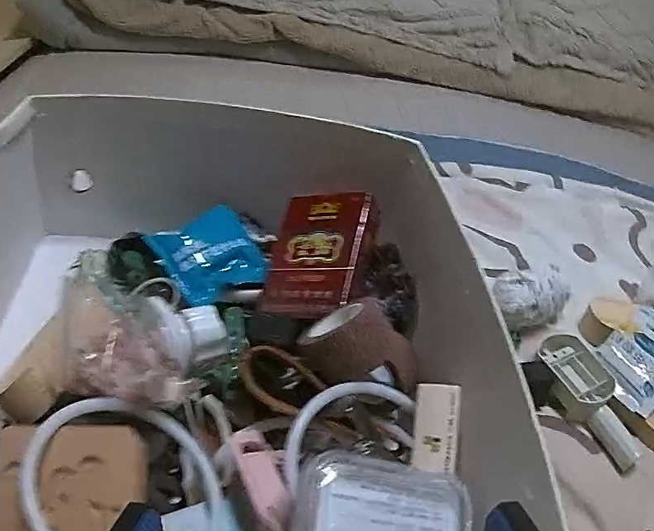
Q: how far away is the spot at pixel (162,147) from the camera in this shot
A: about 0.319m
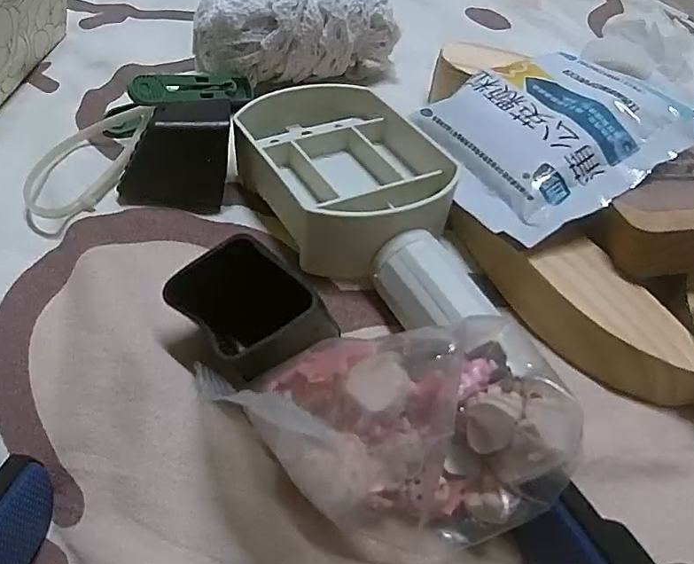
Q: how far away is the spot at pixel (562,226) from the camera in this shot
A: about 0.135m
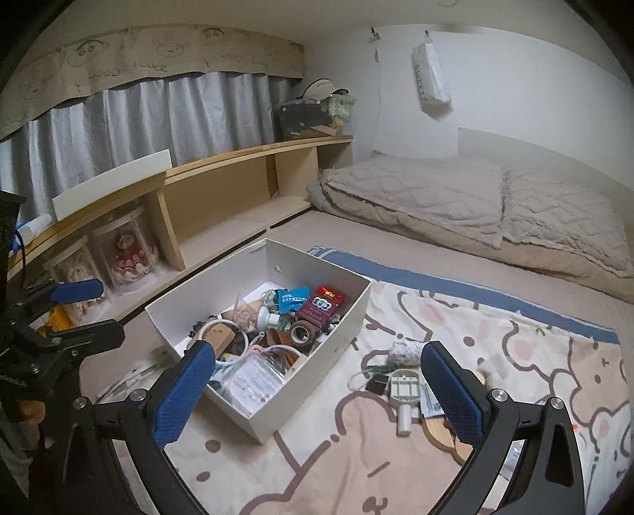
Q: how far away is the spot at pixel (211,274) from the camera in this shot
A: about 0.436m
